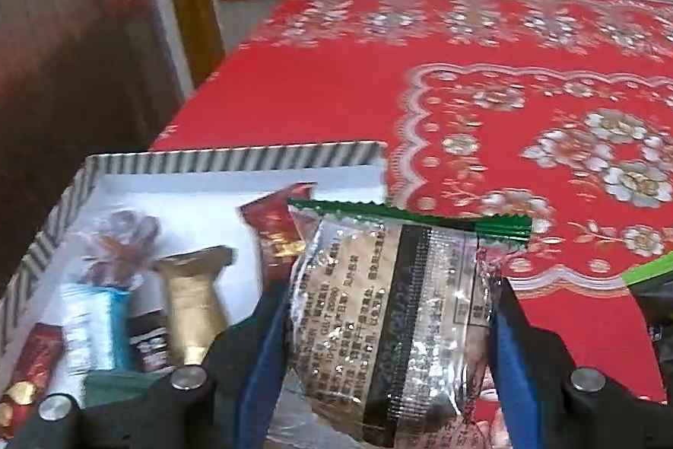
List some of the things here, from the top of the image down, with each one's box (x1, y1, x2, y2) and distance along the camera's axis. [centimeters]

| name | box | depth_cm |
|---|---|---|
| red snack package | [240, 183, 316, 285] | 24.5 |
| gold foil snack package | [154, 246, 235, 366] | 17.1 |

